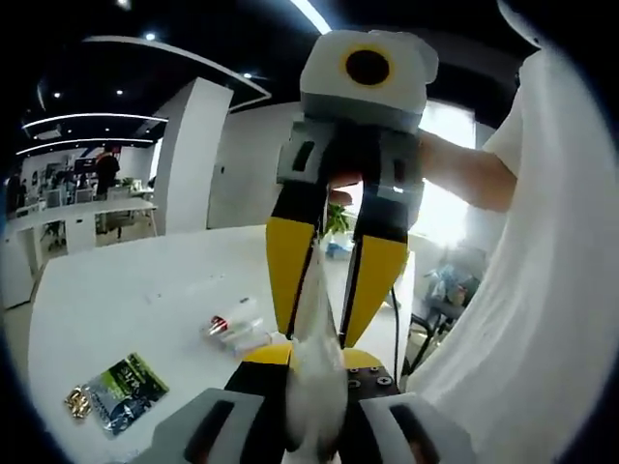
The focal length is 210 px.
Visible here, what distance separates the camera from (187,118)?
5.965ft

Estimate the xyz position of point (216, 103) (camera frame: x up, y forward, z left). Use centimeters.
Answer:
(208.5, 205.0, 140.0)

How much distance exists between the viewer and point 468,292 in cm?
126.7

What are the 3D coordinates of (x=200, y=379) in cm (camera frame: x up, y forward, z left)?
(-21.6, 25.7, 19.5)

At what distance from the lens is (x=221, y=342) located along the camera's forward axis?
0.36 metres

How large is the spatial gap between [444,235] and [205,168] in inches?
123.54

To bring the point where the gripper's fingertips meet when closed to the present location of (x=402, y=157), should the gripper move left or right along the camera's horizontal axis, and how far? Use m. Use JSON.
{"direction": "right", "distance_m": 0.057}

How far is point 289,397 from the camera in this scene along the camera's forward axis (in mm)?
64

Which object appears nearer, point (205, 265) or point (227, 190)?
point (205, 265)

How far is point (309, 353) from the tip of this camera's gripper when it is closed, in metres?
0.05

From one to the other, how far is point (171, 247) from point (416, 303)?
1.65 meters

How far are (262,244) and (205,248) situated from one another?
323mm

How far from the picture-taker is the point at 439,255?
71.44 inches

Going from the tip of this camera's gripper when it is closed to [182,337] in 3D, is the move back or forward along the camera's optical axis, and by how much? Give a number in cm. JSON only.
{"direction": "forward", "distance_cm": 20.6}

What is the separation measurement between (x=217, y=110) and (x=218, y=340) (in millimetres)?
3046

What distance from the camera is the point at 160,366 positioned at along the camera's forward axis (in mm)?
241

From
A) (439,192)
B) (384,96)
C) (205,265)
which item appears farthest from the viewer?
(439,192)

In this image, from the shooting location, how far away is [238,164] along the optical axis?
3004mm

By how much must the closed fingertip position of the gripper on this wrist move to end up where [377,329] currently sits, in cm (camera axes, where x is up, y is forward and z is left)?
(-15.9, 38.7, -17.1)

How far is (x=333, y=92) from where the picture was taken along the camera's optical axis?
0.10 meters

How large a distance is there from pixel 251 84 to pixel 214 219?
2.44 m

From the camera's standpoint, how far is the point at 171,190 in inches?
81.64

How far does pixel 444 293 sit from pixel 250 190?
2893 millimetres

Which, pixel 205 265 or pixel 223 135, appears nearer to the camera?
pixel 205 265

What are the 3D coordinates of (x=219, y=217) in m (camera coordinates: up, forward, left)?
(0.615, 3.351, 1.740)

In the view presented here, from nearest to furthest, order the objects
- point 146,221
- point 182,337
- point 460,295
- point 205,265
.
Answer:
point 182,337 < point 205,265 < point 460,295 < point 146,221

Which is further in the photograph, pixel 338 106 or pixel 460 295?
pixel 460 295
